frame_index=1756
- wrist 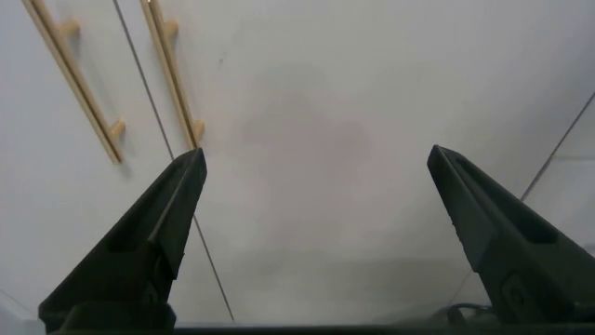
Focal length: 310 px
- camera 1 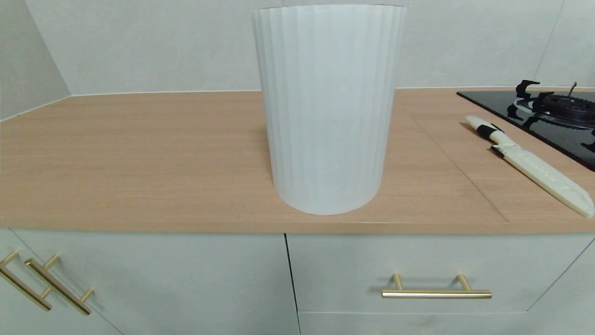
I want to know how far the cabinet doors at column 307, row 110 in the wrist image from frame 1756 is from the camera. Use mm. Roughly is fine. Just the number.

257

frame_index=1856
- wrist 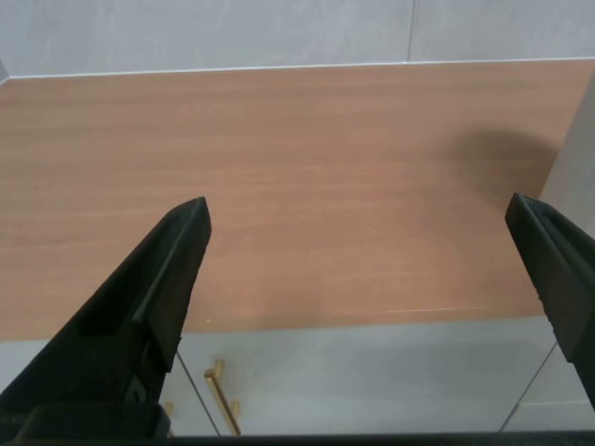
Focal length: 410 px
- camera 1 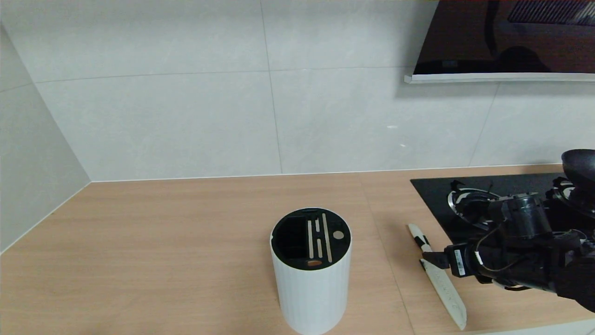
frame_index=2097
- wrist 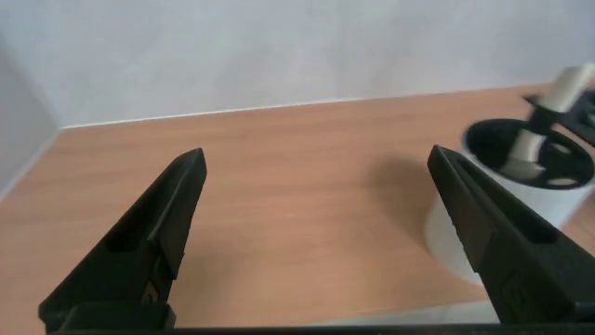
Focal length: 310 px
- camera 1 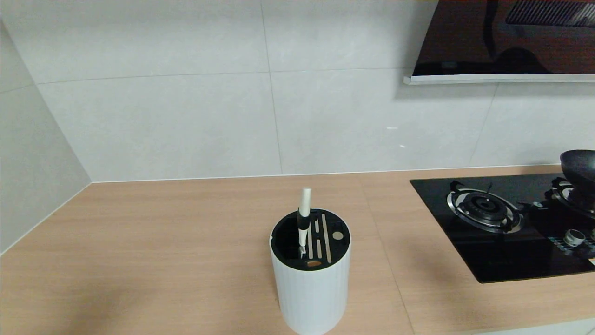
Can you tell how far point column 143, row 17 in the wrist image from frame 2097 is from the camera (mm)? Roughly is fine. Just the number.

682

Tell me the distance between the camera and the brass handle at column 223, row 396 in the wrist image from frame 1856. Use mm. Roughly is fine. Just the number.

434

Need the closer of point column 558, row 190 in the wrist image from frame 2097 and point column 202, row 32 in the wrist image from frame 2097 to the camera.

point column 558, row 190 in the wrist image from frame 2097

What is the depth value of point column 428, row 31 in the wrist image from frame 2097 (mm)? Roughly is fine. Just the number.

791

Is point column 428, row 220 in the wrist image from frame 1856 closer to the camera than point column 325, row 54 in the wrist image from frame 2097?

Yes

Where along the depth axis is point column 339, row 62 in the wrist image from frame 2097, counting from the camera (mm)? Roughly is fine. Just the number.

816

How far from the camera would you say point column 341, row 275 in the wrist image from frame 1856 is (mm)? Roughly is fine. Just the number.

377

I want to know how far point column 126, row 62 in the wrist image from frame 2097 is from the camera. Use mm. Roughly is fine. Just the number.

741

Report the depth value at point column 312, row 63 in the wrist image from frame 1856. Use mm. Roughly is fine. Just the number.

809

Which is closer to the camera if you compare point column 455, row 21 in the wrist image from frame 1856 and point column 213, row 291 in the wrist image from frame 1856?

point column 213, row 291 in the wrist image from frame 1856

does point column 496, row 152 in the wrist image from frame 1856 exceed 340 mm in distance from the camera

Yes

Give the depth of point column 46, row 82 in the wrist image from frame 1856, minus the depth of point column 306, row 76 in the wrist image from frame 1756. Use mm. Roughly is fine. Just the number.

568

